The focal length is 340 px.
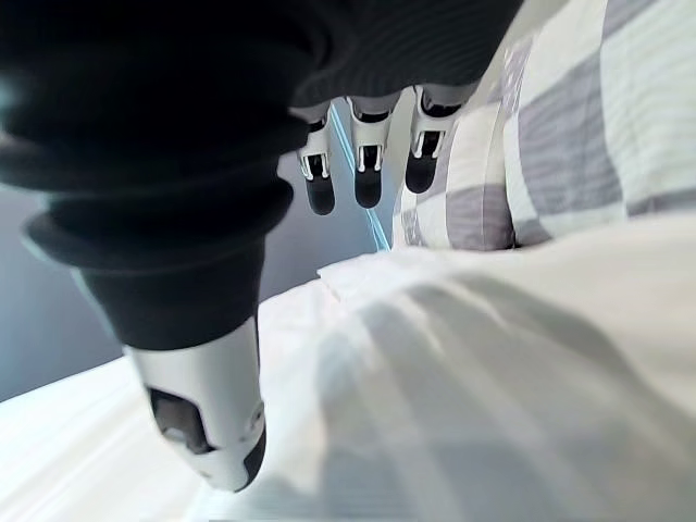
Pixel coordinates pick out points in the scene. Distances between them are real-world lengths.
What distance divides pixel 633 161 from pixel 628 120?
0.033 metres

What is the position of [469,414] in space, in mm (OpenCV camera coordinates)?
(63, 63, 157)

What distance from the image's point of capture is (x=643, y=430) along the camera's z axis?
0.123 meters

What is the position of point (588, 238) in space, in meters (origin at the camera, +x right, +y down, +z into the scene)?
(0.178, -0.027, 0.238)

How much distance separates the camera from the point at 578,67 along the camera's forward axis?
1.012 ft

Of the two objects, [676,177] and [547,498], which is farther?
[676,177]

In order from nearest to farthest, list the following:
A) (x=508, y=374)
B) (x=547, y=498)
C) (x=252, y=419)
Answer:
(x=252, y=419) < (x=547, y=498) < (x=508, y=374)

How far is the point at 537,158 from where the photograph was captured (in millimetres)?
394

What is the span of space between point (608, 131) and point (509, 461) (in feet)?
0.945

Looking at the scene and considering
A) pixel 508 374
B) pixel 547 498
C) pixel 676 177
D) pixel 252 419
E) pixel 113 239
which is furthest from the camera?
pixel 676 177

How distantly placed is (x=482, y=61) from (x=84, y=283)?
0.318 ft

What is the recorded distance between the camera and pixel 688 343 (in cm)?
14.2

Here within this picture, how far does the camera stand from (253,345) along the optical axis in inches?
3.31

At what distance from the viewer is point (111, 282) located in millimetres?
62

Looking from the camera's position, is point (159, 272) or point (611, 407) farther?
point (611, 407)

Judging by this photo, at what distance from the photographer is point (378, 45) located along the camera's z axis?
0.066 meters

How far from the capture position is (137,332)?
0.069 metres

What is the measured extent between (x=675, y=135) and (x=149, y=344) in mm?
324

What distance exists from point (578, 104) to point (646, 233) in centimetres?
16.8

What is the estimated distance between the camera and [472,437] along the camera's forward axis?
0.146 metres

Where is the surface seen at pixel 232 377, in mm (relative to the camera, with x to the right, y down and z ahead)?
(-23, 24, 81)

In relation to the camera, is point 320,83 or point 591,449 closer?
point 320,83
